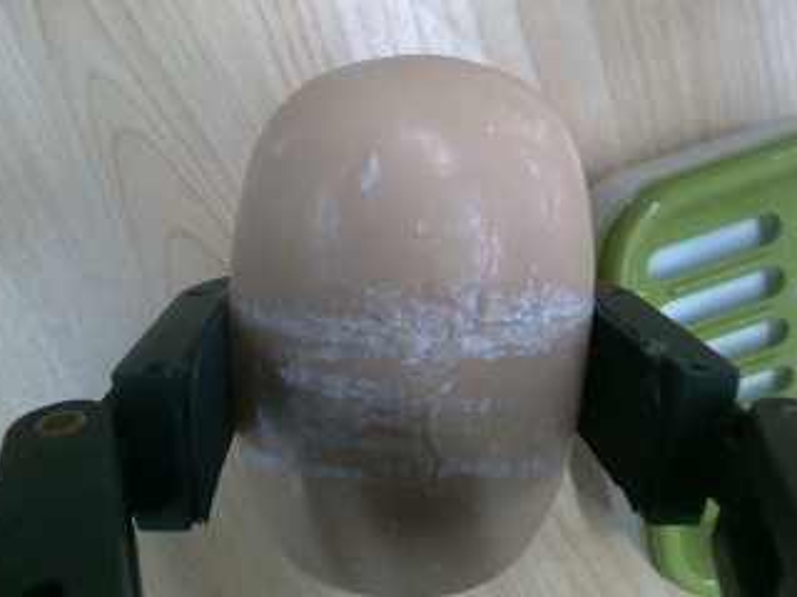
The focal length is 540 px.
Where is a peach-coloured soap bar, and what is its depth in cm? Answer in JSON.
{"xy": [409, 299], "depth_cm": 7.0}
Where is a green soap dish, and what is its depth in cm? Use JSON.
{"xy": [745, 227], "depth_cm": 16.0}
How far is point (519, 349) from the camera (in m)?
0.076
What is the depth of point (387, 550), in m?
0.084
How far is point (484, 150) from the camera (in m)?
0.070
